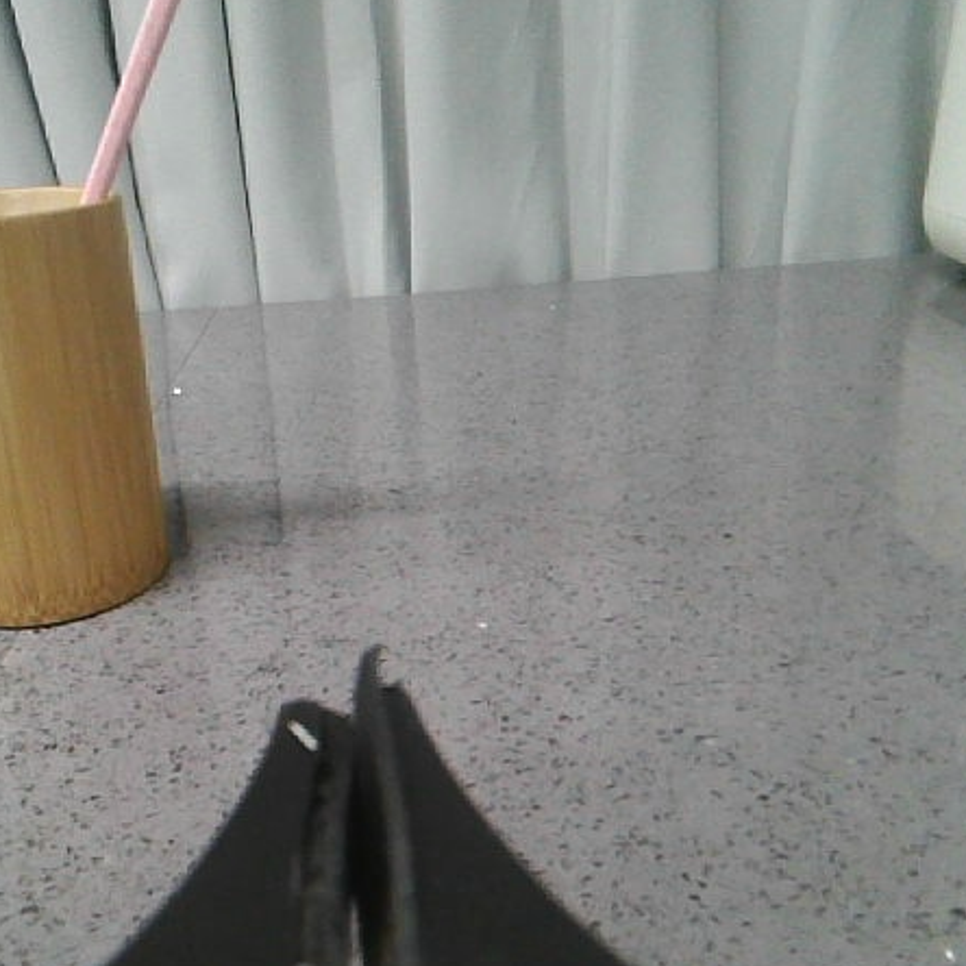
Query: What's the camera's distance to the holder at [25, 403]? Measure in millimetres.
Result: That's 322 millimeters.
Query: Relative to the TCP, is the chopstick off to the right? (Y/N)
Result: N.
Query: Give the horizontal offset in the image from the fingertips to the holder. Measure in millimetres.
Result: Around 96 millimeters left.
Query: If the end effector travels 400 millimeters straight along where it's pointed, does it stop short of the chopstick? (Y/N)
Result: N.
